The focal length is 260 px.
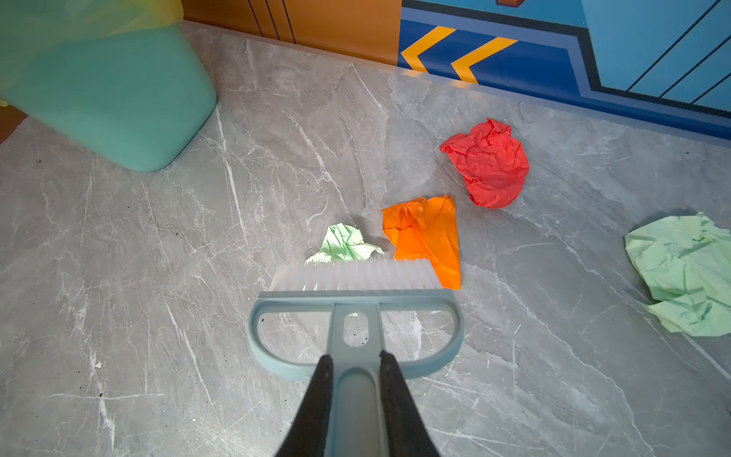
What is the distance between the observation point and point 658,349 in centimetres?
25.6

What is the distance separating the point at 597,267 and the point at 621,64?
0.815 ft

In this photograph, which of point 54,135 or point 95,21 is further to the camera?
point 54,135

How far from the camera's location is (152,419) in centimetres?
27.3

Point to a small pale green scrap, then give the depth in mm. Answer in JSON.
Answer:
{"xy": [343, 246], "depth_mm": 308}

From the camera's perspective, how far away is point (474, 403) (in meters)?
0.254

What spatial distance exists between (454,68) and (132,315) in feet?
1.829

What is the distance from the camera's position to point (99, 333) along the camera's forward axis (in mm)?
310

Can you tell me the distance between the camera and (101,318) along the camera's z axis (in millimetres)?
316

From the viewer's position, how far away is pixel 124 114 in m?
0.304

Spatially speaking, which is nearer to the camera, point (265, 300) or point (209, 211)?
point (265, 300)

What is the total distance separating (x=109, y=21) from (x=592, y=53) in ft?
1.761

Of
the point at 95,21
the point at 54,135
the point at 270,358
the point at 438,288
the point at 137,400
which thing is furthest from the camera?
the point at 54,135

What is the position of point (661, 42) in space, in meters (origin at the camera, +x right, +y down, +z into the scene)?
(0.352, -0.191, 0.295)

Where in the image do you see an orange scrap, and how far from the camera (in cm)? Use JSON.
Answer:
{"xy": [427, 233], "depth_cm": 30.4}

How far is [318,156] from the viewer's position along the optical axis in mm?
371

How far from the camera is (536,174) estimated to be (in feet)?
1.093

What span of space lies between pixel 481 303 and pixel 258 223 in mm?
288

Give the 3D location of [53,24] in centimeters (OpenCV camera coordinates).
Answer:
(-24.3, -14.7, 20.5)
